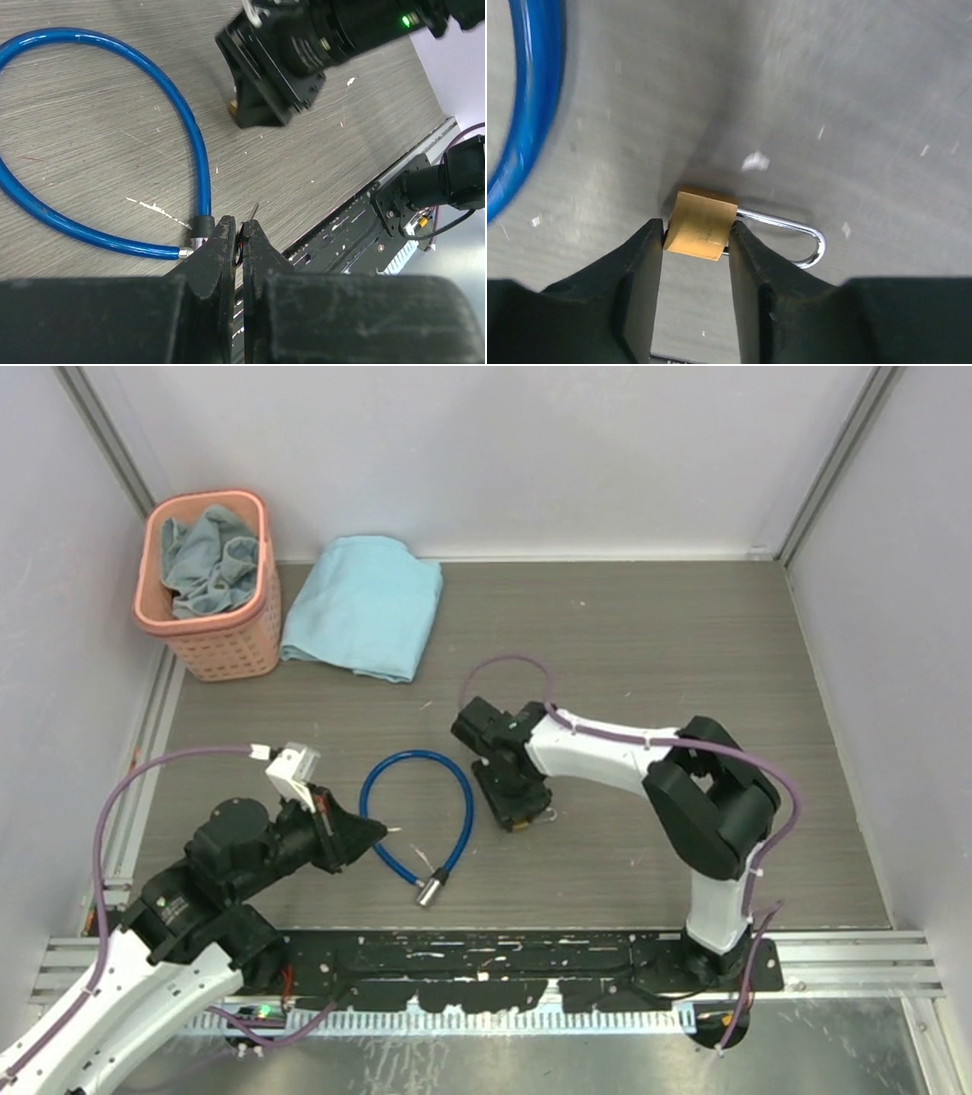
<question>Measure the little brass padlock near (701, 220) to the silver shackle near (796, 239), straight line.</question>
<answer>About 5.7 centimeters.</answer>
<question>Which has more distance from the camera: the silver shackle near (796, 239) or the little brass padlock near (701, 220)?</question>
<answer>The silver shackle is further away.</answer>
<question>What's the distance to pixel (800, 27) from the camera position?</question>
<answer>10.4 centimeters.</answer>
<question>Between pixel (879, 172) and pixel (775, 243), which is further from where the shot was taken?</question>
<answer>Pixel (775, 243).</answer>
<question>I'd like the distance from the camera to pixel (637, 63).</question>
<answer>Pixel (637, 63) sits about 10.6 centimeters away.</answer>
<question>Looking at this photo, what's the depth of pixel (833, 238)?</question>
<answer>The camera is 17.1 centimeters from pixel (833, 238).</answer>
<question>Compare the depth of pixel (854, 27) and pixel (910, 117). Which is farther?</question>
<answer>Pixel (910, 117), I'd say.</answer>
